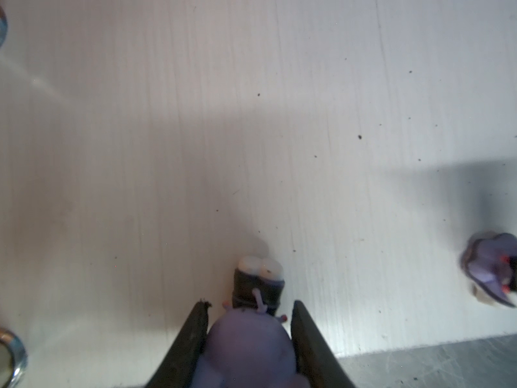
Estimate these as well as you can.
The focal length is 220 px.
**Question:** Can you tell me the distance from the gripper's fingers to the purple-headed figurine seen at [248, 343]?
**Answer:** About 2.8 centimeters straight-line.

